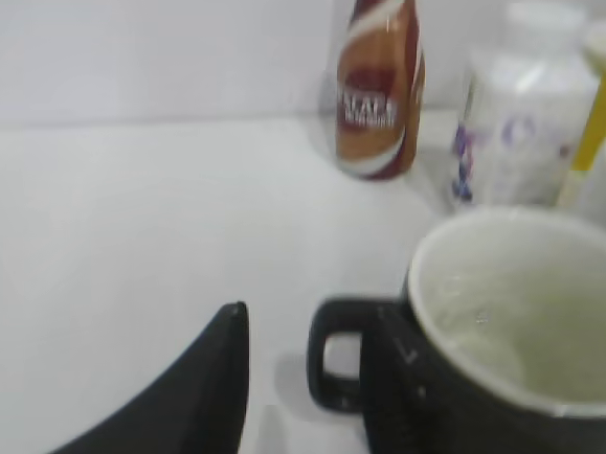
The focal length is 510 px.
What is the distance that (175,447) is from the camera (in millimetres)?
66

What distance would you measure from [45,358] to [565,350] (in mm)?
225

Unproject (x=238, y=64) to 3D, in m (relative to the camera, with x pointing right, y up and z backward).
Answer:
(-0.050, 0.126, -0.392)

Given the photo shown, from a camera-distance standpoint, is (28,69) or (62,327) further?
(28,69)

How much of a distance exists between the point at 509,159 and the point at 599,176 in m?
0.057

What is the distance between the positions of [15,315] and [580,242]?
0.857 ft

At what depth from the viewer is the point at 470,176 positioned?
292 mm

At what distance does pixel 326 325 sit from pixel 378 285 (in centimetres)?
10.5

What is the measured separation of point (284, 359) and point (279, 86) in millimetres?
239

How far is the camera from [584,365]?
0.190 meters

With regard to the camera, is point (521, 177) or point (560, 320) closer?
point (560, 320)

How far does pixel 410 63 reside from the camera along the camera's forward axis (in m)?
0.303

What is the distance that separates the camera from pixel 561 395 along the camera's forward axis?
0.660ft

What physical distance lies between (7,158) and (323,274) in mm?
263

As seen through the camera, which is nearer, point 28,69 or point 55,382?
point 55,382

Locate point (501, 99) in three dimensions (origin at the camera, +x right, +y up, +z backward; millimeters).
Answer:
(99, 63, -257)

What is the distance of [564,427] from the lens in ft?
0.442

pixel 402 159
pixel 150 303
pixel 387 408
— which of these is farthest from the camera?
pixel 402 159

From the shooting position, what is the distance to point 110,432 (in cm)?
7.0

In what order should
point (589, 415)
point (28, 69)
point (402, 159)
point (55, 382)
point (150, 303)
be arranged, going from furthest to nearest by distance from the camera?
point (28, 69) → point (402, 159) → point (150, 303) → point (55, 382) → point (589, 415)

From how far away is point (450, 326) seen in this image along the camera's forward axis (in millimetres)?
216

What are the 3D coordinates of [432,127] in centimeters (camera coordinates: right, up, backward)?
(10.3, 7.9, -40.8)

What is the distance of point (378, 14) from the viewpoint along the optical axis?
289 mm
